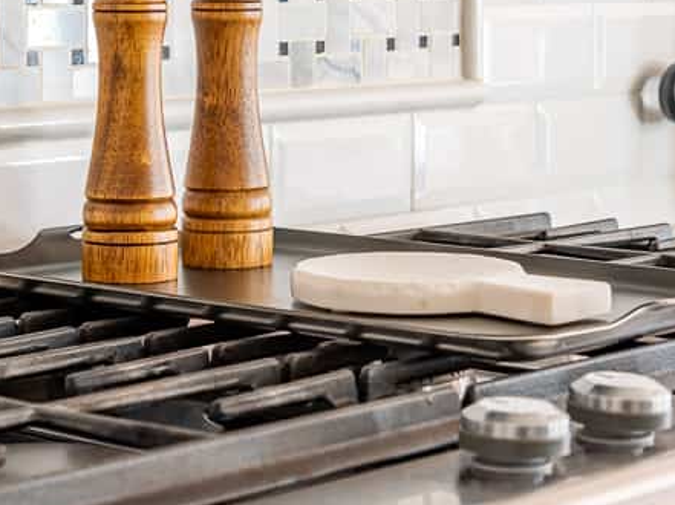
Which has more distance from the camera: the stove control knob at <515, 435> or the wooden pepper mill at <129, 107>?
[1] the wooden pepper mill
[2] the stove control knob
[1] the wooden pepper mill
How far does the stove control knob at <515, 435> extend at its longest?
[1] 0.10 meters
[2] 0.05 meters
[2] 0.05 meters
